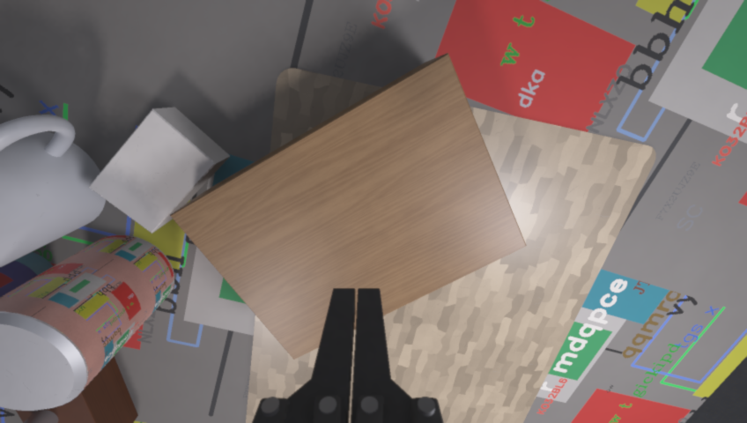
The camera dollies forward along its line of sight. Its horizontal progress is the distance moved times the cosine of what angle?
69 deg
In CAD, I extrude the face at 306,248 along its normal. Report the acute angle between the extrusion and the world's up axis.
0 deg
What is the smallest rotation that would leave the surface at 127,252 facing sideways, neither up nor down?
0 deg
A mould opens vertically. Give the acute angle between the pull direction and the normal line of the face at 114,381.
90 deg
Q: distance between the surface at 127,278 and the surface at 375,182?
20 centimeters
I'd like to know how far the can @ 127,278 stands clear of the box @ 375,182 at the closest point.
7 centimeters
